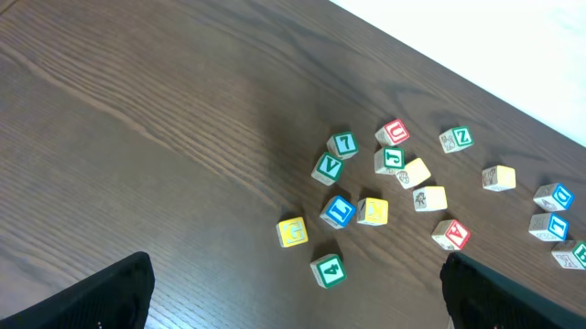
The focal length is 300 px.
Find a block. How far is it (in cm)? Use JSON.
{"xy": [554, 196], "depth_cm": 43.4}
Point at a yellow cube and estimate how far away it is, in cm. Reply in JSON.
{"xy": [291, 231], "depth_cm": 35.4}
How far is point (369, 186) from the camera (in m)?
0.419
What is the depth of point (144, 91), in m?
0.399
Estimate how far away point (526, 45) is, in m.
0.414
